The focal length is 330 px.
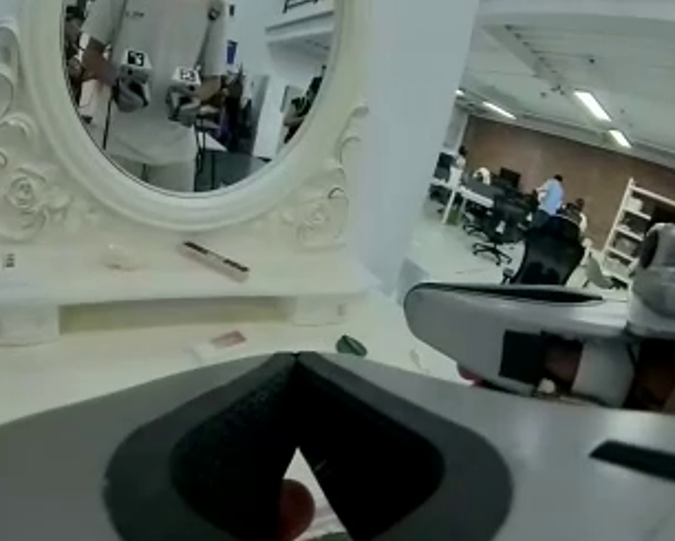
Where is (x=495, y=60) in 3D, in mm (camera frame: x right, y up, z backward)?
(2116, 2558, -3567)

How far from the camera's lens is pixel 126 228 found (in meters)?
0.463

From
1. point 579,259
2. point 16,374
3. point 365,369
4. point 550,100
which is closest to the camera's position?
point 365,369

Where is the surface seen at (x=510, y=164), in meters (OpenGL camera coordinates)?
(2.892, 1.624, -5.065)

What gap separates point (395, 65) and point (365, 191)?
0.279 metres

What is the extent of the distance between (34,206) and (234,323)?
37.3cm

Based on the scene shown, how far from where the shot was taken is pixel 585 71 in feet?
10.598

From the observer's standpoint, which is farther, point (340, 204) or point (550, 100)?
point (550, 100)

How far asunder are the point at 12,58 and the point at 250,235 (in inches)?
18.55

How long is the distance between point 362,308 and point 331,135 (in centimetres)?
35.8

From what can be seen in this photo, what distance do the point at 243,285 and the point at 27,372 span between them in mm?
330

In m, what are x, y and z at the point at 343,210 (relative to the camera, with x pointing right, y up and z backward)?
(0.013, 0.122, -0.680)

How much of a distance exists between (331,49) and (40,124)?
0.494 meters

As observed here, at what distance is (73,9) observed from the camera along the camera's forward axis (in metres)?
0.271

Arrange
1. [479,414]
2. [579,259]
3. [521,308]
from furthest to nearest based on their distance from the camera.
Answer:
1. [579,259]
2. [521,308]
3. [479,414]

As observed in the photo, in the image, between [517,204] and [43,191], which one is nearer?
[43,191]

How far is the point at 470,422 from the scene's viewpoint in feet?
0.248

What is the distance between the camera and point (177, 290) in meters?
0.454

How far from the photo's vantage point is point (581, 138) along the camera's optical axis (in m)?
4.449

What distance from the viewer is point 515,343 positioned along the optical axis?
4.78 inches

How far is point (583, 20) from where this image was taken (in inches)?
72.07

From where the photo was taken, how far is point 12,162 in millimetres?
314
